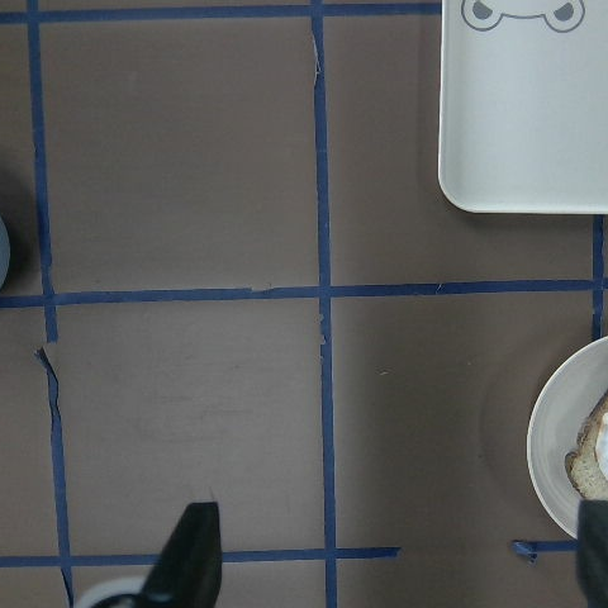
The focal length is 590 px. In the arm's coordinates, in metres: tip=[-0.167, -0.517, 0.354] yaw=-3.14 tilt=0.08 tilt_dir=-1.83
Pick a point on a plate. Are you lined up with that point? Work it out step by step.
Plate: at (574, 389)
Where the gripper would land: (357, 358)
Offset right in the picture ≈ 0.191 m
Offset up in the picture ≈ -0.031 m
Picture right, in the arm's axes = (cos(yaw), sin(yaw)) = (cos(-3.14), sin(-3.14)) = (-1.000, -0.002)
Picture up, in the arm's axes = (-sin(yaw), cos(yaw)) = (0.002, -1.000)
Move = offset right × picture right + offset up × picture up = 0.191 × (-1.000, -0.002) + (-0.031) × (0.002, -1.000) = (-0.191, 0.031) m
New position = tip + move = (-0.167, -0.517) + (-0.191, 0.031) = (-0.358, -0.486) m
Distance to move = √((-0.191)² + 0.031²) = 0.193 m
Lined up (within 0.02 m)? 0.193 ≥ 0.02, so no
